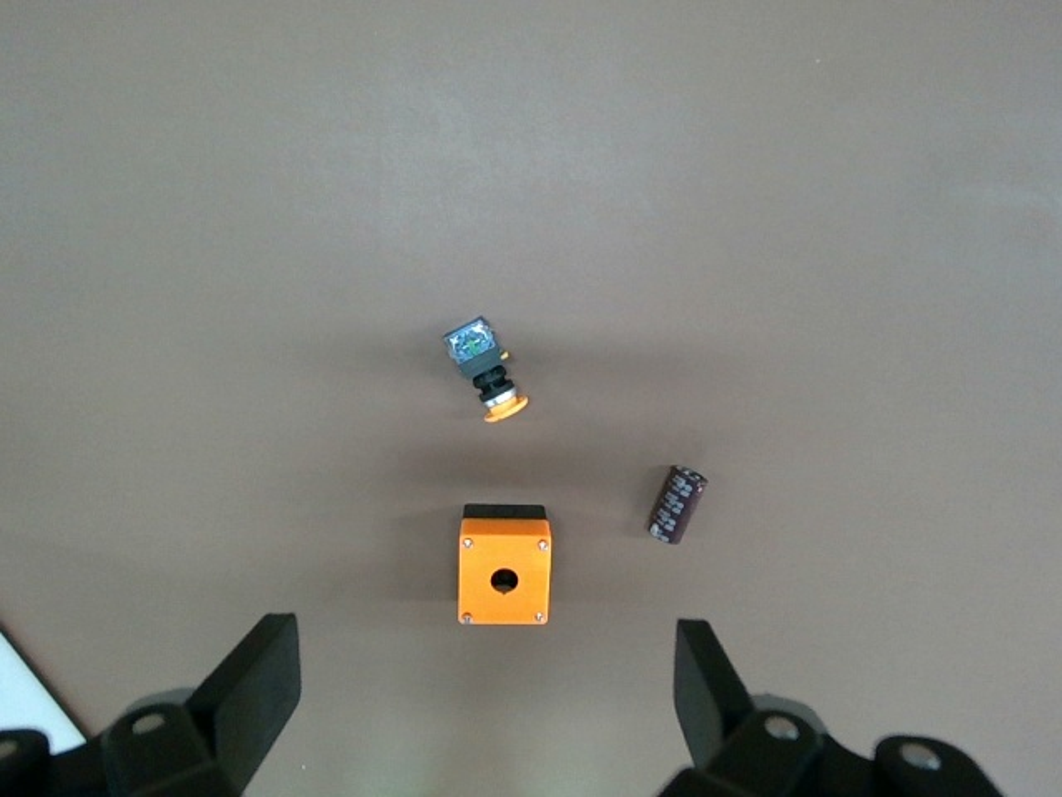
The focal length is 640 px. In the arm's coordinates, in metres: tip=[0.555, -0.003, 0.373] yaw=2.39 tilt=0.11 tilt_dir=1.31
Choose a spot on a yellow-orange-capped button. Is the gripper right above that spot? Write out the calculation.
Yellow-orange-capped button: pixel (483, 371)
Going straight down, the gripper lands at: (494, 385)
Error right in the image ~ -0.008 m
Error up in the image ~ 0.012 m
Image right, in the arm's axes = (cos(yaw), sin(yaw)) = (cos(2.39), sin(2.39)) = (-0.731, 0.683)
Image up, in the arm's axes = (-sin(yaw), cos(yaw)) = (-0.683, -0.731)
Move = error right * image right + error up * image up = -0.008 * (-0.731, 0.683) + 0.012 * (-0.683, -0.731) = (-0.002, -0.014) m
New position = tip + move = (0.555, -0.003) + (-0.002, -0.014) = (0.553, -0.017) m
Length of the move = sqrt((-0.002)**2 + (-0.014)**2) = 0.014 m
Lined up (within 0.02 m)? 0.014 < 0.02, so yes
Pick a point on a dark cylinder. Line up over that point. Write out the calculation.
Dark cylinder: pixel (676, 502)
Going straight down, the gripper lands at: (494, 385)
Error right in the image ~ 0.150 m
Error up in the image ~ -0.105 m
Image right, in the arm's axes = (cos(yaw), sin(yaw)) = (cos(2.39), sin(2.39)) = (-0.731, 0.683)
Image up, in the arm's axes = (-sin(yaw), cos(yaw)) = (-0.683, -0.731)
Move = error right * image right + error up * image up = 0.150 * (-0.731, 0.683) + (-0.105) * (-0.683, -0.731) = (-0.038, 0.179) m
New position = tip + move = (0.555, -0.003) + (-0.038, 0.179) = (0.517, 0.176) m
Length of the move = sqrt((-0.038)**2 + 0.179**2) = 0.183 m
Lined up before moving (within 0.02 m)? 0.183 >= 0.02, so no
